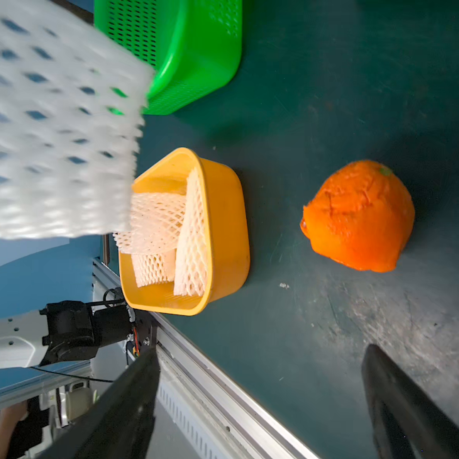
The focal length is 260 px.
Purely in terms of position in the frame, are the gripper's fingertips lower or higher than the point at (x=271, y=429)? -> The gripper's fingertips are higher in the frame.
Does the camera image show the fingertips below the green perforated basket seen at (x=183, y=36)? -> Yes.
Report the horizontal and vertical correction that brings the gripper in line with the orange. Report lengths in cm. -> The move is 5.8 cm to the right and 2.3 cm up.
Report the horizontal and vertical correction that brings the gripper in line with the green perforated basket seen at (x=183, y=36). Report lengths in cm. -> The move is 6.5 cm to the left and 11.8 cm up.
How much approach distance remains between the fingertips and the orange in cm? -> 7.1 cm ahead.
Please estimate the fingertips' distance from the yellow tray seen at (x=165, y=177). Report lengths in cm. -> 29.3 cm in a straight line.
